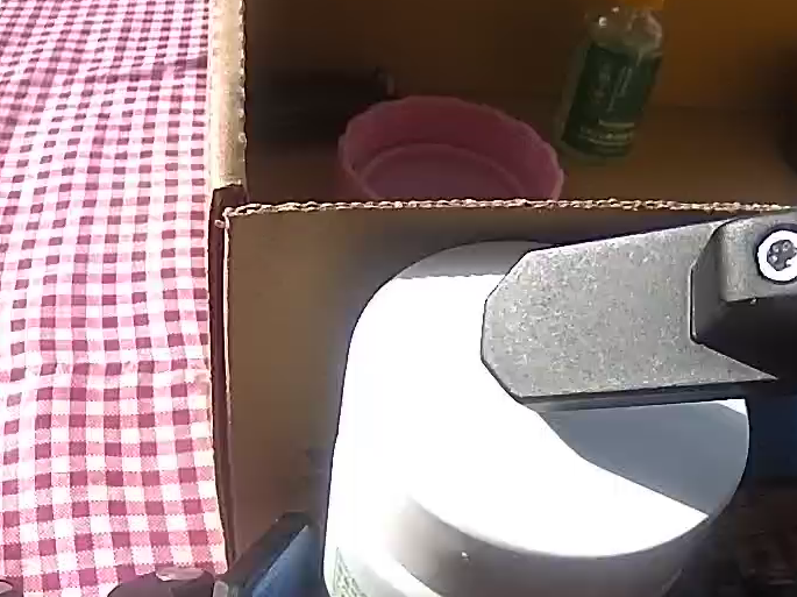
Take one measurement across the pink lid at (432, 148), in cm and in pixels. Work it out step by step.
Actual size ≈ 6.7 cm
Edge pixels: (339, 149), (550, 147)
Apparent size = √((550 - 339)² + (149 - 147)²) = 211 px
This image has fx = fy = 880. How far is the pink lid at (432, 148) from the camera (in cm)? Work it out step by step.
Depth = focal length × actual size / apparent size = 880 × 6.7 / 211 = 27.9 cm
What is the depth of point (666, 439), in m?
0.094
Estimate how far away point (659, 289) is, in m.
0.082
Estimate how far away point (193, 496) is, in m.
0.190
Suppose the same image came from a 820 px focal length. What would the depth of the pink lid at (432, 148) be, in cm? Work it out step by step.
Depth = focal length × actual size / apparent size = 820 × 6.7 / 211 = 26.0 cm
